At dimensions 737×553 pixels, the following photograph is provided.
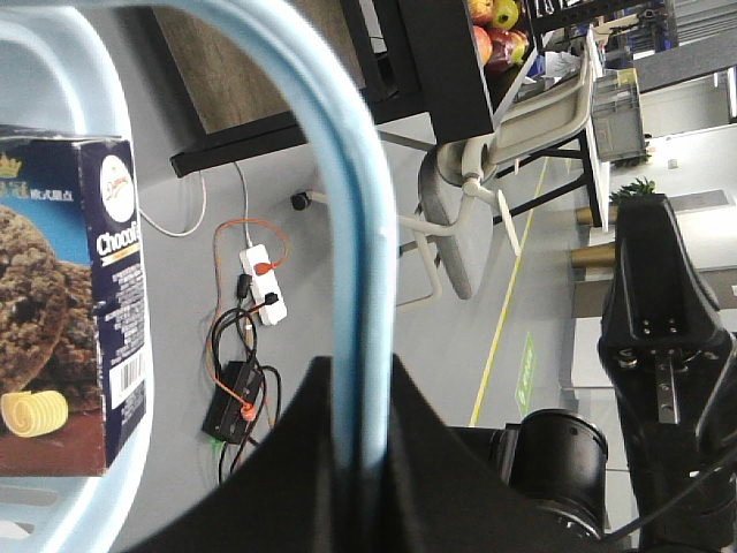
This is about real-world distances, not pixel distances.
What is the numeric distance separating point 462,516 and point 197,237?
1.408 meters

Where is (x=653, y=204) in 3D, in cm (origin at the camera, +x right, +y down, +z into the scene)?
(14.1, -2.2, 27.0)

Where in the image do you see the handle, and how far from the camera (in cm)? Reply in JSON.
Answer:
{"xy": [347, 230], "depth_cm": 8.4}

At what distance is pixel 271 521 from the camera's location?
0.063 meters

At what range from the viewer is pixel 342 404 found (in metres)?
0.090

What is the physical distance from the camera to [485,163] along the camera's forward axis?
161.0 cm

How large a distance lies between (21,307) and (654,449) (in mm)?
280

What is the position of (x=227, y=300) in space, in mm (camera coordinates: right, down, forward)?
(-334, 127, 1481)

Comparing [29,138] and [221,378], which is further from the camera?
[221,378]

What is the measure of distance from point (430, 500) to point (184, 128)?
1.441 meters

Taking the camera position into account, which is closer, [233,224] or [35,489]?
[35,489]

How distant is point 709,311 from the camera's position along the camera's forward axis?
25.7cm

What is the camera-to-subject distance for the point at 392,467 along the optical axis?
7.8 centimetres

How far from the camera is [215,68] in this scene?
1235mm

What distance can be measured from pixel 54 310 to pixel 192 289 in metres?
1.211

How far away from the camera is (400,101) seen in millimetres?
1004

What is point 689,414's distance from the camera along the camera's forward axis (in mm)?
263

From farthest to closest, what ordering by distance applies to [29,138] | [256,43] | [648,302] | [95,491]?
[648,302] → [95,491] → [29,138] → [256,43]
